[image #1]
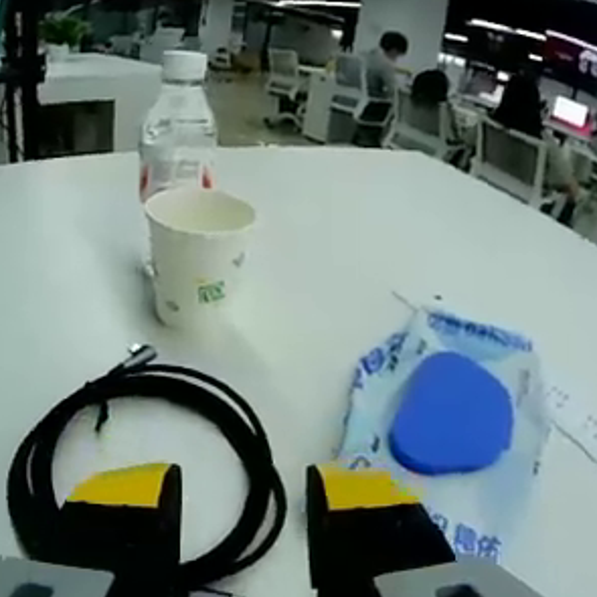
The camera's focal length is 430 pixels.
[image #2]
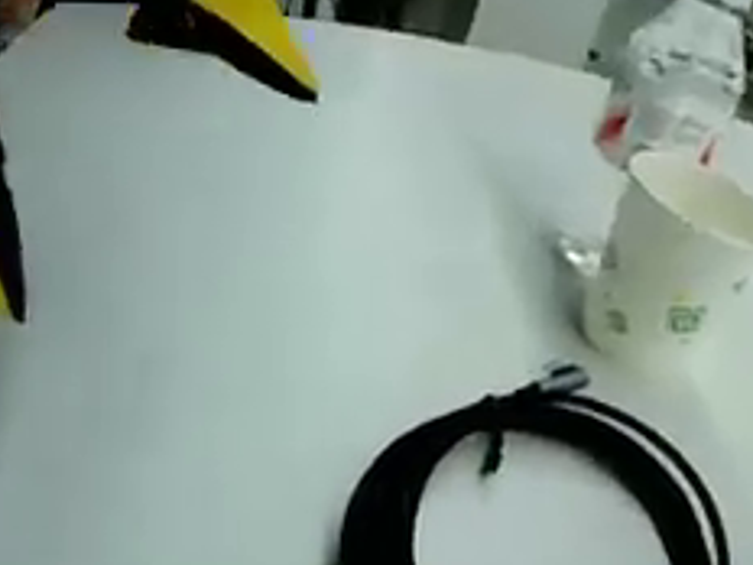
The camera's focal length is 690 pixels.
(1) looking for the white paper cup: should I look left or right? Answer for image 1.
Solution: left
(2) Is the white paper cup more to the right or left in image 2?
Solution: right
